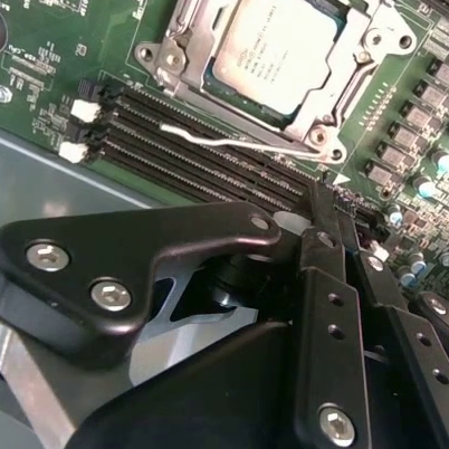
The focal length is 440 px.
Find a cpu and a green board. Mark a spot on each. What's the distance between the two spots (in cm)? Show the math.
Cpu: pixel (273, 46), depth ~ 17.8 cm
Green board: pixel (37, 70), depth ~ 19.1 cm
Gap in the image plane ~ 10.4 cm
Depth gap = 19.1 - 17.8 = 1.3 cm
Distance = sqrt(gap in the image plane**2 + depth gap**2) = sqrt(10.4**2 + 1.3**2) = 10.5 cm
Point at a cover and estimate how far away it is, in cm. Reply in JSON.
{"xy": [376, 31], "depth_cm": 17.6}
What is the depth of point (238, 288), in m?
0.110
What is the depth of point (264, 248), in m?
0.108
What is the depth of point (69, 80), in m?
0.193
